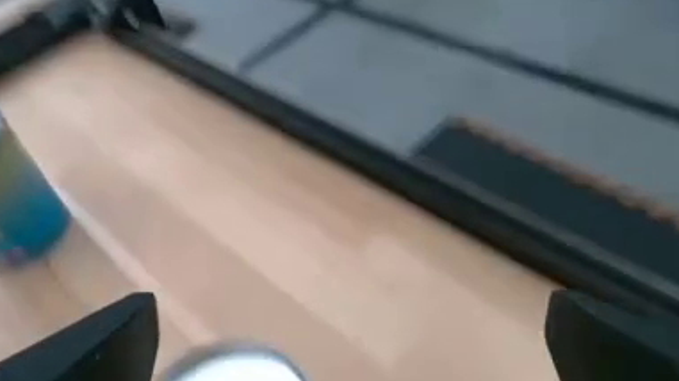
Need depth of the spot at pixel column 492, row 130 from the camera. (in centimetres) roughly 170.1cm
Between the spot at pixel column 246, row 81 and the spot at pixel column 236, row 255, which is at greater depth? the spot at pixel column 246, row 81
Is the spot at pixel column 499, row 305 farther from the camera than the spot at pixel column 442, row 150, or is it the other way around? the spot at pixel column 442, row 150
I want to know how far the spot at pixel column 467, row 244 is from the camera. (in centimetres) roughly 35.7cm
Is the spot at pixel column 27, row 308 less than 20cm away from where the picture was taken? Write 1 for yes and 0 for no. 0
